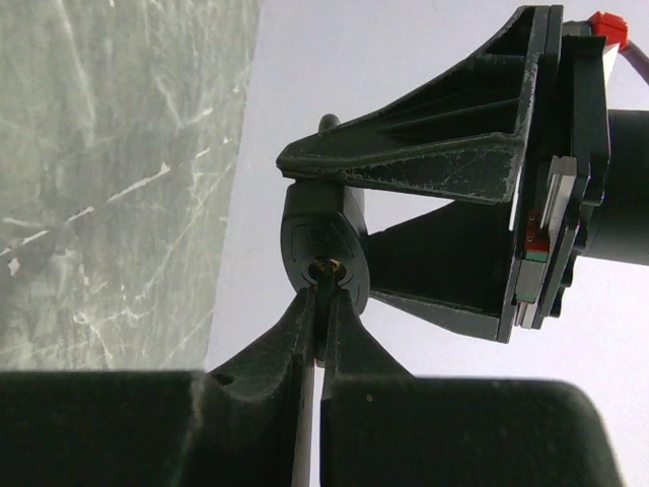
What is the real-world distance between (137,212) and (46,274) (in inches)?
3.91

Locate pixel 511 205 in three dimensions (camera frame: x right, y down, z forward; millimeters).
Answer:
(89, -18, 205)

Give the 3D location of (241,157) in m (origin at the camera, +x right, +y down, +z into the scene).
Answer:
(-0.115, -0.119, 0.617)

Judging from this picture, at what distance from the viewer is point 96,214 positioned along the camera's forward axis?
24.0 centimetres

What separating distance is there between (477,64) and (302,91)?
459 mm

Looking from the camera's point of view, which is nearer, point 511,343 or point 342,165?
point 342,165

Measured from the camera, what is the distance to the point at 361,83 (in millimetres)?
583

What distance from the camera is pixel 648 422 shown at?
2.188ft

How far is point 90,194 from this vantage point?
0.230 m

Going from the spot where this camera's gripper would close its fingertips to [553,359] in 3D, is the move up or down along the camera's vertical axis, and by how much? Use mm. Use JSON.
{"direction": "down", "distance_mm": 155}

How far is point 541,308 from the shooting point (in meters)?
0.160

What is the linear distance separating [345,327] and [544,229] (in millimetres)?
77

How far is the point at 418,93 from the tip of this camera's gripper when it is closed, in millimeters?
81

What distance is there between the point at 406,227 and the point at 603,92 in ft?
0.303

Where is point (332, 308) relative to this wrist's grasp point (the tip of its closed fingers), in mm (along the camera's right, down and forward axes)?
(2, 0, -31)

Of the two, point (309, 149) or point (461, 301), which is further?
point (461, 301)

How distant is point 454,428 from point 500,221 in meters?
0.185

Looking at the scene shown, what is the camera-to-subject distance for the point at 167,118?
315 mm

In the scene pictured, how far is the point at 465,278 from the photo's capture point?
17.9 cm

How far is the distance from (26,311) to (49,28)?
0.118 meters

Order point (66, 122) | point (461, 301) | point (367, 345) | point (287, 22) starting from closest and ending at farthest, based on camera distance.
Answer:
point (367, 345) < point (461, 301) < point (66, 122) < point (287, 22)

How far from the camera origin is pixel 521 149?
0.379 feet

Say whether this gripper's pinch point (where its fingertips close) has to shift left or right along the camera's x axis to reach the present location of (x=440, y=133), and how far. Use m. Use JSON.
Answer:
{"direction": "right", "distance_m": 0.038}

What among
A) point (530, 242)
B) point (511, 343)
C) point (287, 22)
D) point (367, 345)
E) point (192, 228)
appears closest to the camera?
point (367, 345)

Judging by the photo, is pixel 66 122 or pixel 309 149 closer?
pixel 309 149

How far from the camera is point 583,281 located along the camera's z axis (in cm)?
59.8

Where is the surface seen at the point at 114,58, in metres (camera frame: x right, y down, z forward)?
(-0.105, -0.093, 0.222)
